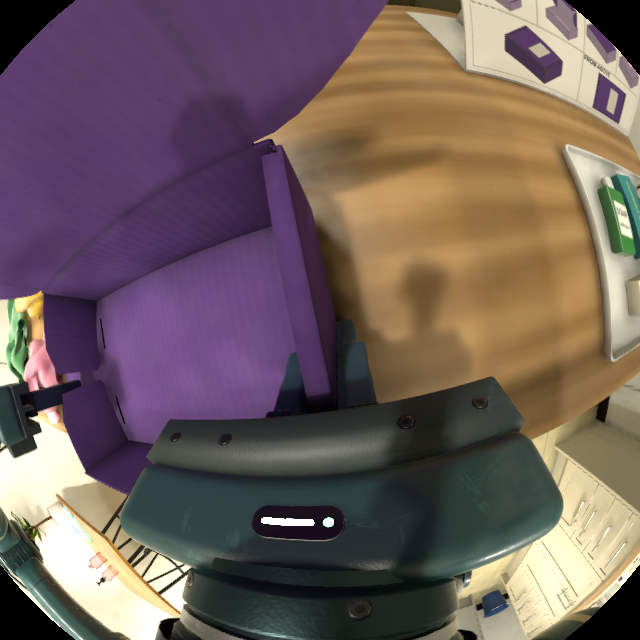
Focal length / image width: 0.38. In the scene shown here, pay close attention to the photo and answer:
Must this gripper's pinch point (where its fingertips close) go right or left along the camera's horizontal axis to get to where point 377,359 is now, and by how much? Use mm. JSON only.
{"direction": "right", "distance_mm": 32}

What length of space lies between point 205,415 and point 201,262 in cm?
12.5

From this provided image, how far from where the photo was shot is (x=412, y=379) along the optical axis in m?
0.156

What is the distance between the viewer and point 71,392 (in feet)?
0.469

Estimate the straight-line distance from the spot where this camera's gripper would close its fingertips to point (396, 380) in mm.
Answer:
55

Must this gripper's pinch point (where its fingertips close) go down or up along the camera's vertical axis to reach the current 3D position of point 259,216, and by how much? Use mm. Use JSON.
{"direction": "up", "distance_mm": 78}

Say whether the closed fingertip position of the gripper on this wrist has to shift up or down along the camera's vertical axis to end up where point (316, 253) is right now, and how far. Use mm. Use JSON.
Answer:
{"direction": "up", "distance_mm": 45}

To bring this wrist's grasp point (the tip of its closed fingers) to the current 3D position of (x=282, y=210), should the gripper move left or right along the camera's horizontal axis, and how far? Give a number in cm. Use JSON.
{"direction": "left", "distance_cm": 2.1}

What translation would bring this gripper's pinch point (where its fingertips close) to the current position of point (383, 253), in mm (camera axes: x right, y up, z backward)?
(36, 55, -3)

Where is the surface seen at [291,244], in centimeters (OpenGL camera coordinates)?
(-1.0, 2.6, -8.2)

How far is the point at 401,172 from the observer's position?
0.150m

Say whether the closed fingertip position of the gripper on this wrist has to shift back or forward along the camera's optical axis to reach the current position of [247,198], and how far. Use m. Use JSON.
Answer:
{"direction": "back", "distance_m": 0.031}

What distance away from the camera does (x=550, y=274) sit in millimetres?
134

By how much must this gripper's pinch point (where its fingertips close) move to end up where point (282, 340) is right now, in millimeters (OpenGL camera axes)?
(-33, -4, -12)

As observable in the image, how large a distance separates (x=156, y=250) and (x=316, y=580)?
19.6 cm

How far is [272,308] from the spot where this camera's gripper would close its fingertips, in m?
0.045

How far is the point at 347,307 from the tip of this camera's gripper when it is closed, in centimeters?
2.3

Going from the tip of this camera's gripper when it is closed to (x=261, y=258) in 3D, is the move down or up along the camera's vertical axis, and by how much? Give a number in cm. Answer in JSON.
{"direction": "up", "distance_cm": 5.4}

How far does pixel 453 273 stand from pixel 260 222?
0.137 meters

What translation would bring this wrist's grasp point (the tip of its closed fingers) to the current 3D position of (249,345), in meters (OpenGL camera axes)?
(-0.057, -0.008, -0.016)
